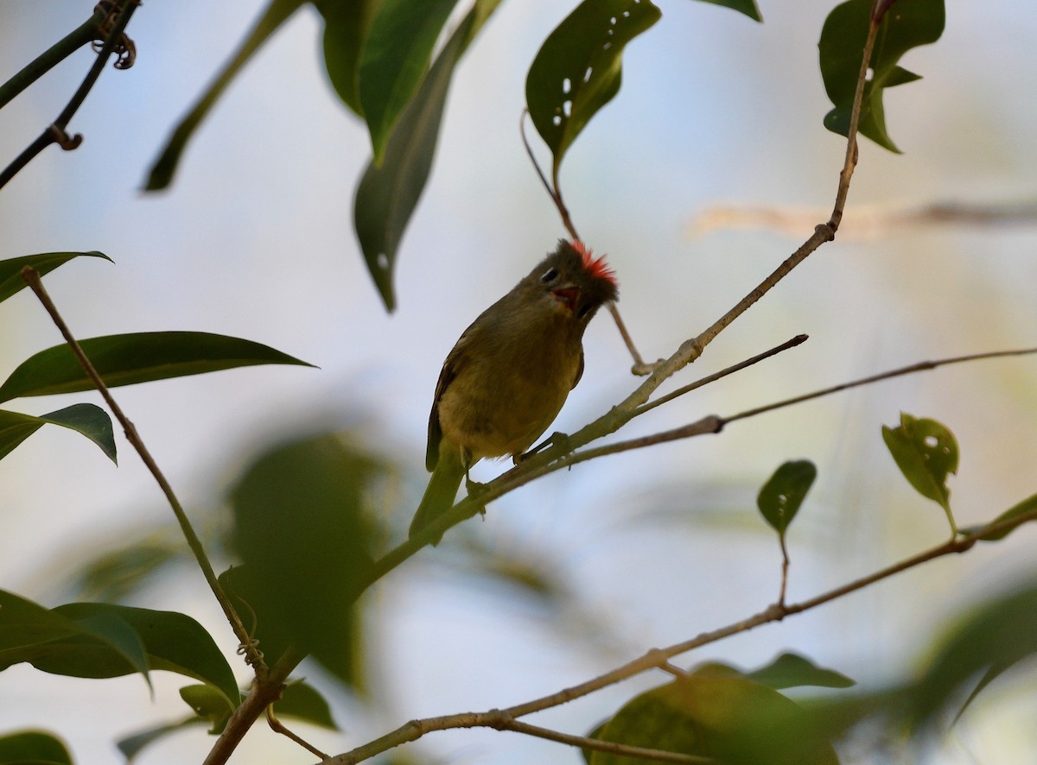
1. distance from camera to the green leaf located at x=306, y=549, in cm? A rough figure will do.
The green leaf located at x=306, y=549 sits about 32 centimeters away.
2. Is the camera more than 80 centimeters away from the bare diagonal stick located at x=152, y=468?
No.
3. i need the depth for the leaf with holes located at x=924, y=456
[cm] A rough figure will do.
It's roughly 51 centimeters from the lens.
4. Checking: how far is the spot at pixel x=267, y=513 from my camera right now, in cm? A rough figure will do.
Estimated at 32 centimeters.
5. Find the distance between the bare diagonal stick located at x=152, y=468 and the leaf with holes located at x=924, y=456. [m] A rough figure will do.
I'd say 0.26 meters.
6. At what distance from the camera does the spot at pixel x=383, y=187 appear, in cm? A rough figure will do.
The spot at pixel x=383, y=187 sits about 66 centimeters away.
